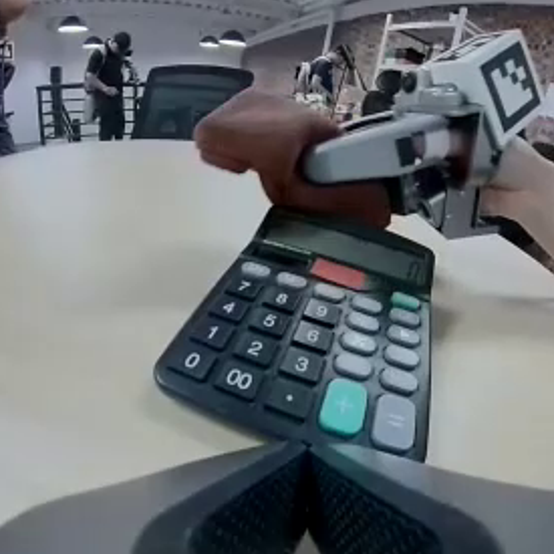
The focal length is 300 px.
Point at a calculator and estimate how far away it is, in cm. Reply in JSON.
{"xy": [317, 343], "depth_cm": 14.7}
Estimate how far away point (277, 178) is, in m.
0.180
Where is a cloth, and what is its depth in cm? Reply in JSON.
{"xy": [260, 146], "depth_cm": 16.6}
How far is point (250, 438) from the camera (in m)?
0.124
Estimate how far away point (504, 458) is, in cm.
12.6
